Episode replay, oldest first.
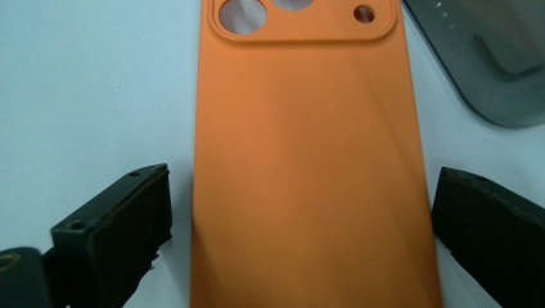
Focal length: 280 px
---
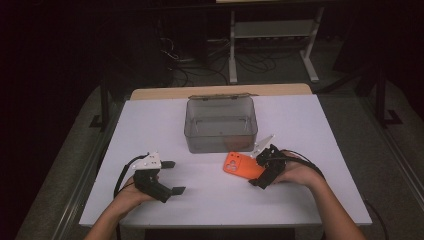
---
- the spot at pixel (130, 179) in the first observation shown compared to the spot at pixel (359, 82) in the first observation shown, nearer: the spot at pixel (130, 179) in the first observation shown
